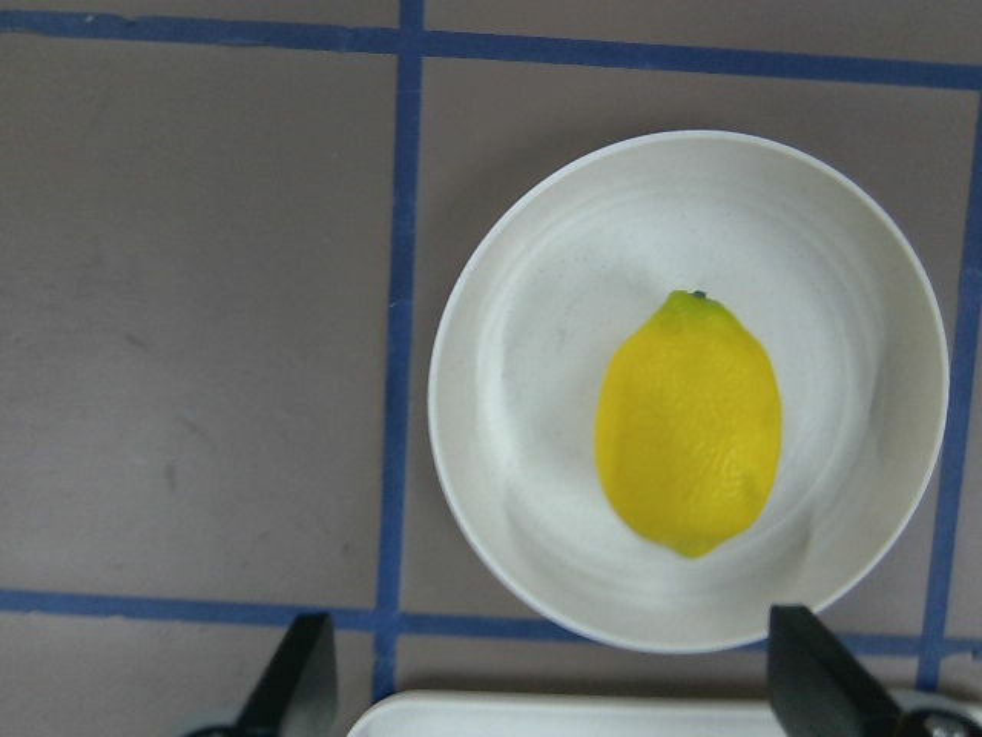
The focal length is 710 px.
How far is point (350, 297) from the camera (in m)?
0.292
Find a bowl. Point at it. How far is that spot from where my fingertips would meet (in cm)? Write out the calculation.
Where the fingertips would meet: at (546, 625), depth ≈ 16.0 cm
Bowl: at (734, 215), depth ≈ 28.3 cm
Ahead = object depth - fingertip depth = 28.3 - 16.0 = 12.3 cm
Right of the fingertips ≈ 8.3 cm
Down from the fingertips ≈ -11.8 cm
Straight-line distance = sqrt(ahead^2 + right^2 + down^2) = sqrt(12.3^2 + 8.3^2 + (-11.8)^2) = 19.0 cm
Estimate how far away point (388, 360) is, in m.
0.295
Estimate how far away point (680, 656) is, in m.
0.309
